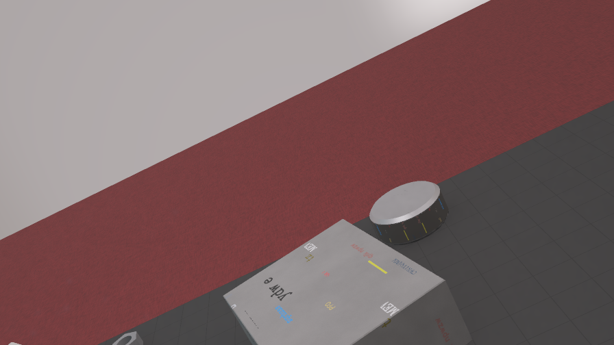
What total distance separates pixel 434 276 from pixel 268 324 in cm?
15.5

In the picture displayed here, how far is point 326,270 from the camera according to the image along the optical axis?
65.2cm

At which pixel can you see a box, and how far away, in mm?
(347, 297), 594 mm

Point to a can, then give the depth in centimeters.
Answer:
[409, 213], 74.4 centimeters

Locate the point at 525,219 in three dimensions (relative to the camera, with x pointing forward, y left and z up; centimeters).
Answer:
(69.8, -22.1, -4.7)

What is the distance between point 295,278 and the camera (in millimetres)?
665

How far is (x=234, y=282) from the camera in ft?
2.853

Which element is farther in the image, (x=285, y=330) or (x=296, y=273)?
(x=296, y=273)

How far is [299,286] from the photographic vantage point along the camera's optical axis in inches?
25.53

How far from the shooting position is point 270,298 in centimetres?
65.4

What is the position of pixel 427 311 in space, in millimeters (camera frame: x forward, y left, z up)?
(552, -96, -111)

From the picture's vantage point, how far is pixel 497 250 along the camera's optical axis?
2.205 ft

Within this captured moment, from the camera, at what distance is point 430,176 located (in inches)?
115.77

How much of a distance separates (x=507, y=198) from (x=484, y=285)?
0.494 ft

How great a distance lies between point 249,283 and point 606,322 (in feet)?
1.098

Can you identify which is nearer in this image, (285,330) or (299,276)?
(285,330)

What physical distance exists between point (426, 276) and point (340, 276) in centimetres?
9.3

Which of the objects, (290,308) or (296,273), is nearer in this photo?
(290,308)

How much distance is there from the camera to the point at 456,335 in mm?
566
